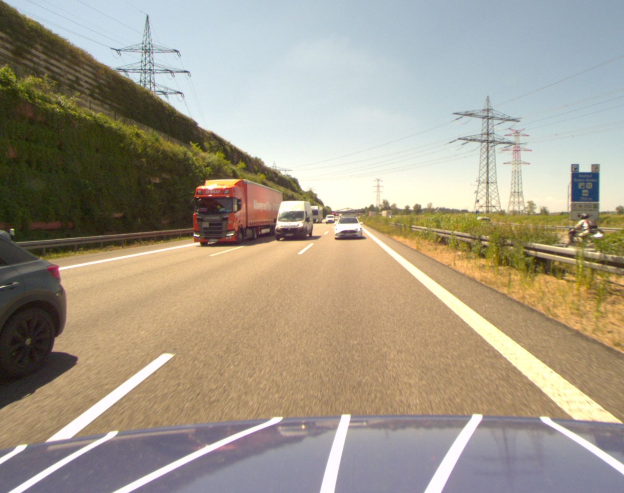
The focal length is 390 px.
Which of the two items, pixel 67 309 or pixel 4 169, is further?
pixel 4 169

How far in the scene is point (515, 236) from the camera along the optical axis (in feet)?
31.9

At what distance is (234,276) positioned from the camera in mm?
11505

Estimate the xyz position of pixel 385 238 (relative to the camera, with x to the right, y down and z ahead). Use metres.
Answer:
(5.03, -0.54, 25.30)

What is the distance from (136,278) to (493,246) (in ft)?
34.5

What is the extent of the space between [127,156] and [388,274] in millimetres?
26975

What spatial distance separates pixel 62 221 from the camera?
2349 centimetres

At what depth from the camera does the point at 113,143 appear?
29.5 m

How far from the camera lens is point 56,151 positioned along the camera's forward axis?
23.8 metres

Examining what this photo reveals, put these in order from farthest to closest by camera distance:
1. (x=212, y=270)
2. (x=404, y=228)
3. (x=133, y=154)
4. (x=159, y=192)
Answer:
(x=159, y=192) → (x=133, y=154) → (x=404, y=228) → (x=212, y=270)

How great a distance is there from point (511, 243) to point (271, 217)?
24140 mm

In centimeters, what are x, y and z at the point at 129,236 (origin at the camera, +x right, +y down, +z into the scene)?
(-1065, -66, 2420)

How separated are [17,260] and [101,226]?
24.2 m

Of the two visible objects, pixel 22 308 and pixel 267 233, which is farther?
pixel 267 233

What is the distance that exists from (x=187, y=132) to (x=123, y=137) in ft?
90.7

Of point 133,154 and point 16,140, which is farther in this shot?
point 133,154

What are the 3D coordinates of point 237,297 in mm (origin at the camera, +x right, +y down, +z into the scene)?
(-1498, 1051, 8350)

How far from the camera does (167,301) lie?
329 inches

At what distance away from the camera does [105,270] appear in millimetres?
13976

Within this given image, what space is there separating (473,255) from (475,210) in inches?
2434

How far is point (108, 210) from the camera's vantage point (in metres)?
26.9

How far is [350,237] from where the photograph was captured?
2472 centimetres

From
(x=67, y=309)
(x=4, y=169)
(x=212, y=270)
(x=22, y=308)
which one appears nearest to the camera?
(x=22, y=308)
